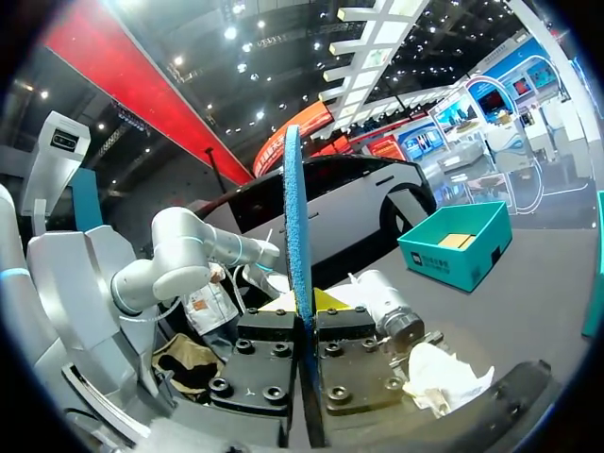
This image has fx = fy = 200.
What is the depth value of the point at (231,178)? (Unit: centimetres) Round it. ~651cm.
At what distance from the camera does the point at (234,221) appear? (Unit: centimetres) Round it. ~267cm.
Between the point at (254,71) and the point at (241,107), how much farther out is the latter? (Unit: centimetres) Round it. ~101cm.
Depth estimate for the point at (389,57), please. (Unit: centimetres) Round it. ~478cm.
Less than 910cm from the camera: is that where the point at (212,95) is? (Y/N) Y.
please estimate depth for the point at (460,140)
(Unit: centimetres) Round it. ~497cm.
